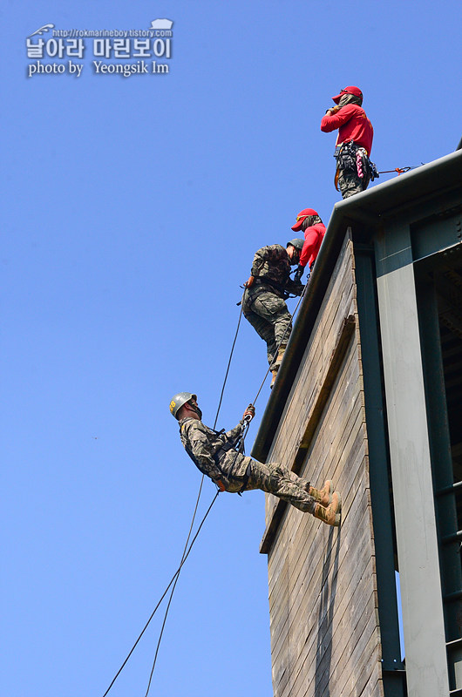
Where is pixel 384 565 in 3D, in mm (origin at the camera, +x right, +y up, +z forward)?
(1226, -1733, 9578)

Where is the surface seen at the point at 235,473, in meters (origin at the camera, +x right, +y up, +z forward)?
(0.05, -1.29, 12.37)

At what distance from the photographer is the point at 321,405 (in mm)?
12016

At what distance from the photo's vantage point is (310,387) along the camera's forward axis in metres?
12.4

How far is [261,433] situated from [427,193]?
198 inches

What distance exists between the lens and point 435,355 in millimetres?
10195

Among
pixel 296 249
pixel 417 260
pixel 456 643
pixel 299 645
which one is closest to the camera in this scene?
pixel 456 643

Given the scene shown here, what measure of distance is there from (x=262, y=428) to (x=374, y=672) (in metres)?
5.80

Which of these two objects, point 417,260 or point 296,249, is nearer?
point 417,260

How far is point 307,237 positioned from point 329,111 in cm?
188

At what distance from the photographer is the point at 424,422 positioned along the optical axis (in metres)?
9.80

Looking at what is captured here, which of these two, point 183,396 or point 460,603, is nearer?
point 460,603

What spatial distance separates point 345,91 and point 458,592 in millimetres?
8296

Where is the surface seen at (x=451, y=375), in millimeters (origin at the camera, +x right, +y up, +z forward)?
(2254, -271, 12258)

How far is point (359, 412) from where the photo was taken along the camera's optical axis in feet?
33.9

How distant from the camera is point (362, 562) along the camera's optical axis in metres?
9.87

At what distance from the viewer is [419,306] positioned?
34.6ft

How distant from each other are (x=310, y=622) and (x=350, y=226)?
3.92m

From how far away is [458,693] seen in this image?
8.62 meters

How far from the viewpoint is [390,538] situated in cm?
971

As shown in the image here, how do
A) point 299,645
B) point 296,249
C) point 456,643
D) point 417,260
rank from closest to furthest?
point 456,643
point 417,260
point 299,645
point 296,249

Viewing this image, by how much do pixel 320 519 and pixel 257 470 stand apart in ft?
3.51
